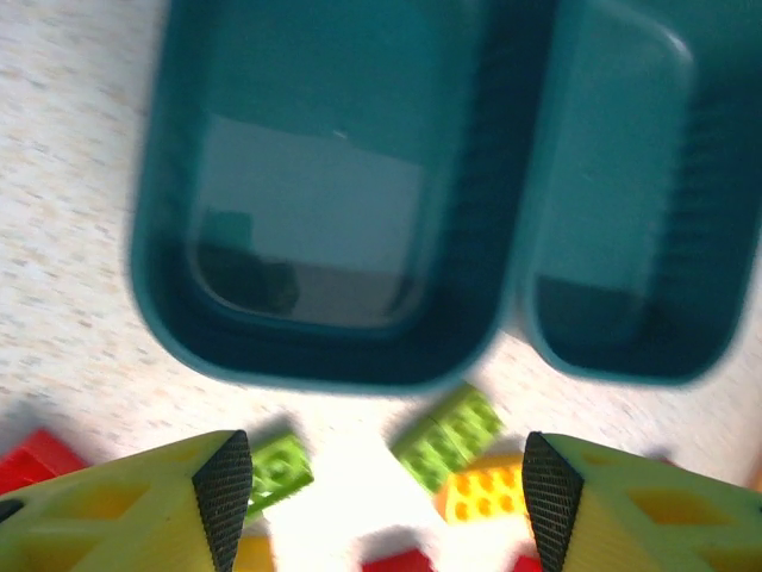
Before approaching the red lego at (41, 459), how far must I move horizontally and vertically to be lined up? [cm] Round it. Left: 15 cm and down: 8 cm
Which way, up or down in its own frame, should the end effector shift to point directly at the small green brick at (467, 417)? Down
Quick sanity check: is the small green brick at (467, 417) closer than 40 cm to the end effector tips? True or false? True
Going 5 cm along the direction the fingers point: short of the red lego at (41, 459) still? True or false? True
